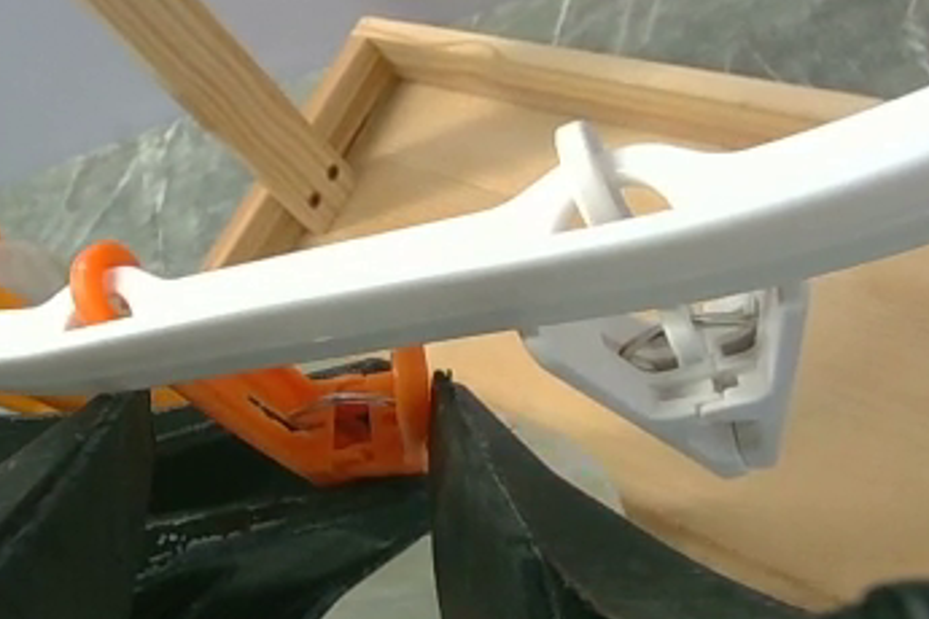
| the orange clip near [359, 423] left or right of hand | Right |
